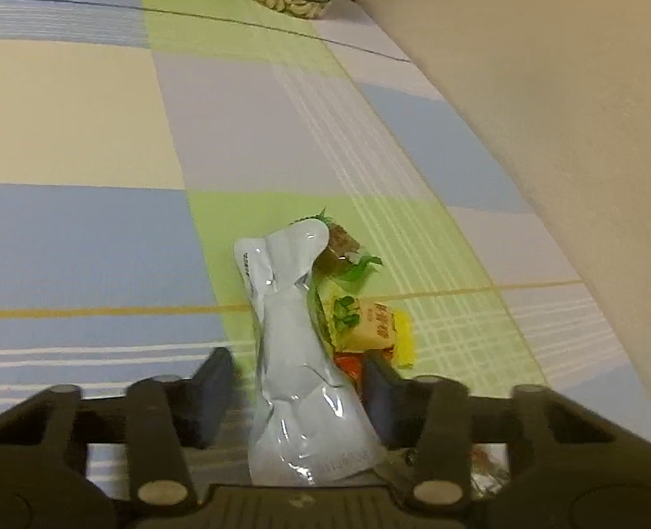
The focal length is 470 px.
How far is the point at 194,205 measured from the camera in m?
0.225

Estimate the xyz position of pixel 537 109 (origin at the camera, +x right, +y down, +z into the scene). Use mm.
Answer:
(189, -135, 372)

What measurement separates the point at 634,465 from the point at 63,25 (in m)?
0.385

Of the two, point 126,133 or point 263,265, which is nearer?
point 263,265

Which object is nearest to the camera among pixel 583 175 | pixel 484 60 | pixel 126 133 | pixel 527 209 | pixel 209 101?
pixel 126 133

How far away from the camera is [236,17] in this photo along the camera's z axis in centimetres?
38.1

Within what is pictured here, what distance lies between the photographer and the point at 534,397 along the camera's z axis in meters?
0.091

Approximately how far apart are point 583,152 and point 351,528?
1.229 ft

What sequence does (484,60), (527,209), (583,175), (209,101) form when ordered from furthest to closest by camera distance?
(484,60) → (527,209) → (583,175) → (209,101)

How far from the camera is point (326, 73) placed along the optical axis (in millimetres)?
378

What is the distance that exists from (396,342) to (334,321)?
0.031 metres

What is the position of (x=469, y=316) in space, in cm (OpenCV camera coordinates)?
(8.2, 3.0, 25.9)

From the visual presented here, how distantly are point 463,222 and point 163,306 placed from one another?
0.708ft

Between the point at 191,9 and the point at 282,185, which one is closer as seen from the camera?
the point at 282,185

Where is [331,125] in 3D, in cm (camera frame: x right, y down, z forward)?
(0.5, -9.9, 32.5)

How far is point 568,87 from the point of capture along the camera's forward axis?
34.2 cm

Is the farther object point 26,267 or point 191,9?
point 191,9

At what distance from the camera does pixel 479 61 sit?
419mm

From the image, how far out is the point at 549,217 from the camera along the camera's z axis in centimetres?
37.4

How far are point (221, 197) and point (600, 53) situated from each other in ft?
1.051

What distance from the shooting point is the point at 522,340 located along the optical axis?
26.6 centimetres

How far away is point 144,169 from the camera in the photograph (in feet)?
0.741

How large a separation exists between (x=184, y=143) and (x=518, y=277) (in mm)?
232
